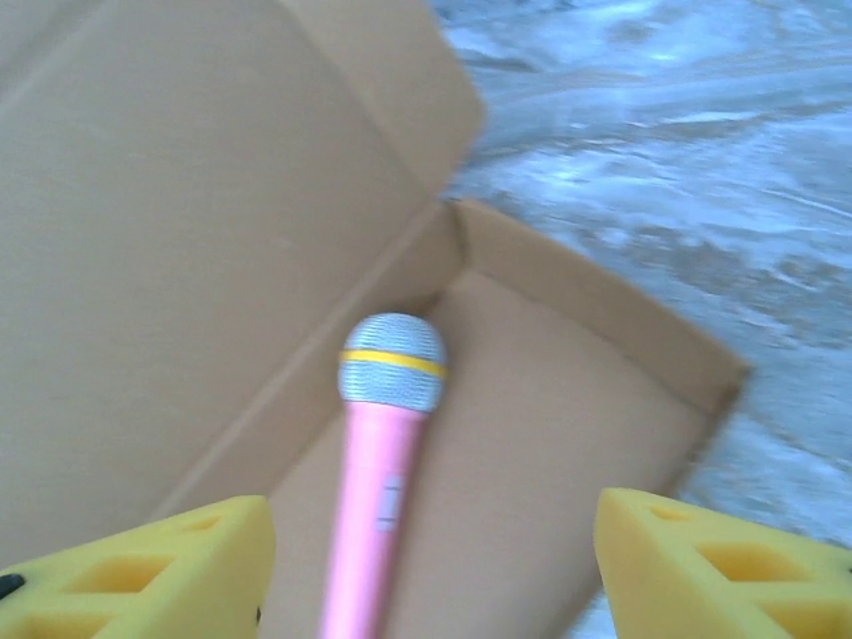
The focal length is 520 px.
[request] After exchanging the two side halves of this picture, would the left half contain the part of the box at x=226, y=169?
[reply] no
[request] Pulling the box at x=226, y=169 toward the side edge of the photo it's closest to: left or right?
[reply] left
